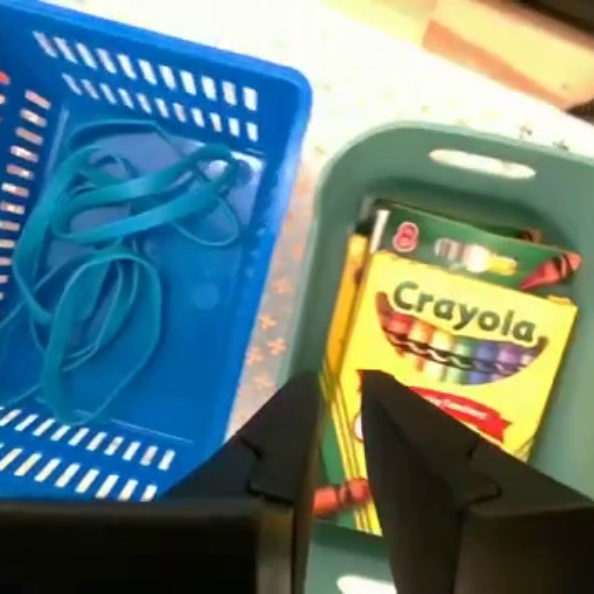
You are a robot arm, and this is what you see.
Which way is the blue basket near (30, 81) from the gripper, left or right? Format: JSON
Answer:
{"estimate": "left"}
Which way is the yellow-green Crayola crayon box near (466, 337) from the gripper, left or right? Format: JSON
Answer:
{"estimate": "right"}
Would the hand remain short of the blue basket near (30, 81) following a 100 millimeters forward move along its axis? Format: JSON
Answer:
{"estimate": true}
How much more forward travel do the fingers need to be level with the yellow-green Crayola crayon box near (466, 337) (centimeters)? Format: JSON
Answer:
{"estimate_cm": 10.3}
